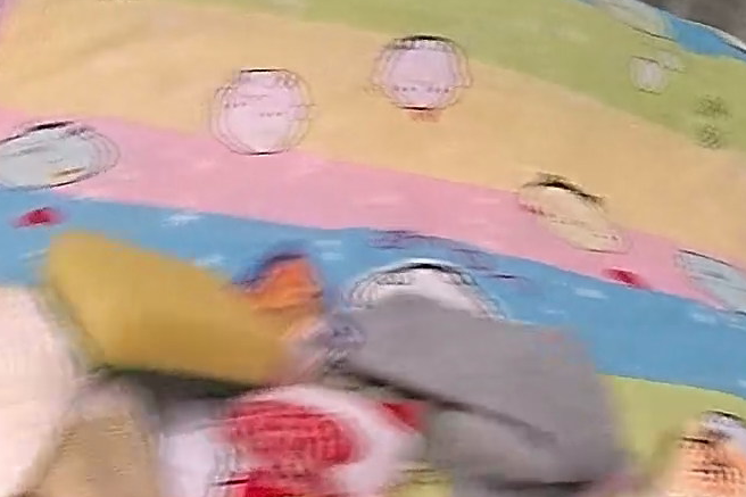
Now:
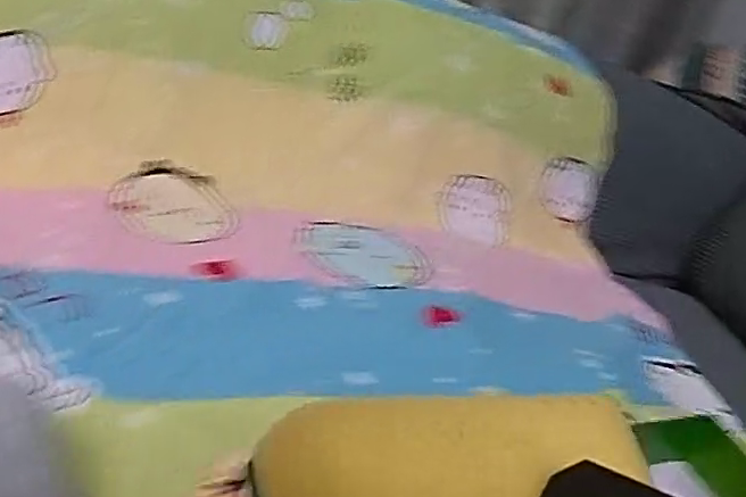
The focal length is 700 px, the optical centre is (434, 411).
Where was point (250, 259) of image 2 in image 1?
[648, 273]
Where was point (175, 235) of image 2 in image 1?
[580, 242]
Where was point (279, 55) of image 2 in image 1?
[658, 99]
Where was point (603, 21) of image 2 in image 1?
out of view
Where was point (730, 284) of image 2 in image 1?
out of view
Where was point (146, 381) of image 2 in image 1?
[596, 357]
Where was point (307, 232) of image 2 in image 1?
[682, 258]
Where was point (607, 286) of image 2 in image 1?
out of view
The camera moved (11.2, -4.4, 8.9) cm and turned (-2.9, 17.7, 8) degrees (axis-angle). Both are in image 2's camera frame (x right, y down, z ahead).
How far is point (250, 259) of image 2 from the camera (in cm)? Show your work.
Same point in image 1: (648, 273)
Lens distortion: too large to triangulate
Depth by eye ≈ 47.7 cm
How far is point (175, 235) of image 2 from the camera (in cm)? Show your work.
Same point in image 1: (580, 242)
Lens distortion: too large to triangulate
Depth by eye ≈ 46.9 cm
